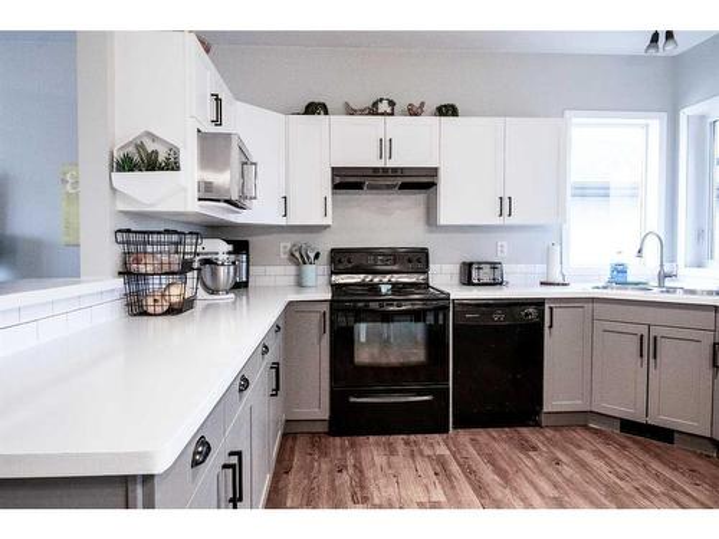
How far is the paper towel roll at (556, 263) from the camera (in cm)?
340.6
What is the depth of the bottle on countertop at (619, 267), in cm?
341.2
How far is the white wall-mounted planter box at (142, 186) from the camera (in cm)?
196.6
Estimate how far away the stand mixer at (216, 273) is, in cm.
252.7
